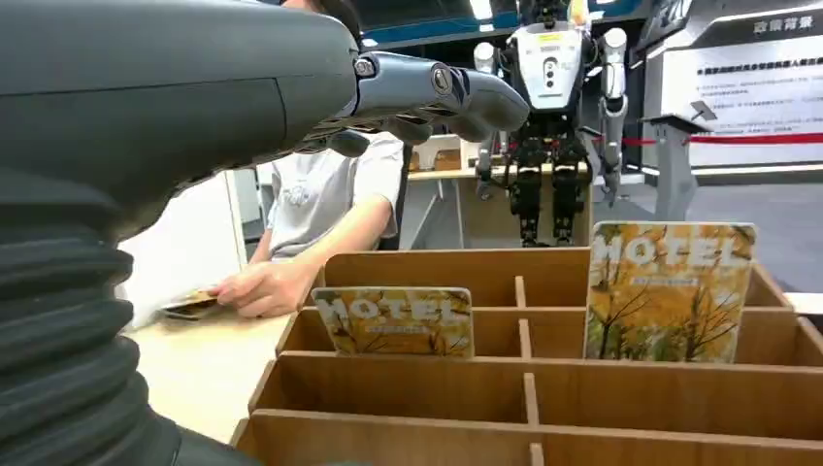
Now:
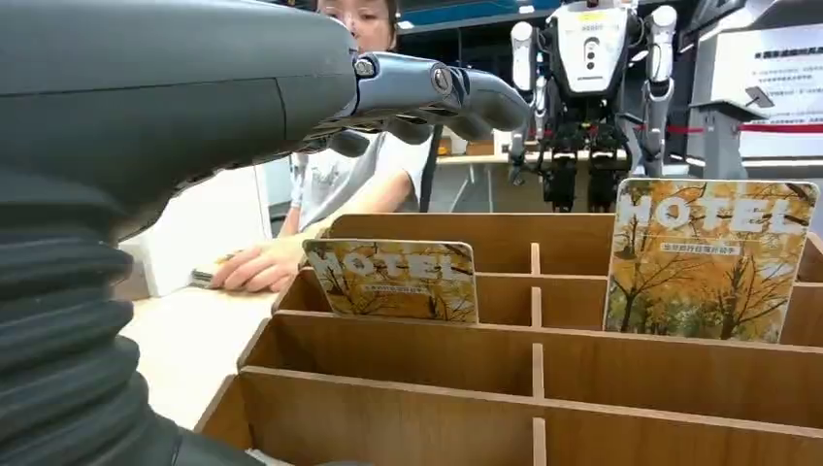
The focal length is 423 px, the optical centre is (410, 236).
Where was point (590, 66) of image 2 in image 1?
[550, 84]
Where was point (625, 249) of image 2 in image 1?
[600, 283]
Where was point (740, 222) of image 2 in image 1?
[696, 258]
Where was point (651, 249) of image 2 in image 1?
[623, 282]
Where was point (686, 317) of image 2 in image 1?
[655, 342]
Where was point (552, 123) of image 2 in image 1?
[516, 137]
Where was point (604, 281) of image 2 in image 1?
[583, 311]
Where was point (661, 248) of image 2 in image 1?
[631, 281]
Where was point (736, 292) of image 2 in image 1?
[695, 318]
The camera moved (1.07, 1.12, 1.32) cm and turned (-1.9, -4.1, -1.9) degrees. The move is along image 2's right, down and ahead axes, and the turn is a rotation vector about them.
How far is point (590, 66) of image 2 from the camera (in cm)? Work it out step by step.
Same point in image 1: (550, 84)
Lens distortion: small
Corrected for the turn = (550, 84) rotated by (1.9, 4.1, 1.9) degrees = (592, 69)
Disparity in y = 69 - 66 = 3 px, too small to triangulate
Depth by eye ≈ 204.8 cm
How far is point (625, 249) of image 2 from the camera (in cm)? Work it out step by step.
Same point in image 1: (600, 283)
Lens distortion: small
Corrected for the turn = (600, 283) rotated by (1.9, 4.1, 1.9) degrees = (635, 277)
Disparity in y = 277 - 249 = 28 px
Pixels from centre = 277 - 236 = 41 px
Depth = (focal length * move down - pixels from centre * move ahead) / disparity = (423 * 1.12 - 41 * 1.32) / 28 = (473.76 - 54.12) / 28 = 419.64 / 28 = 15.0 cm
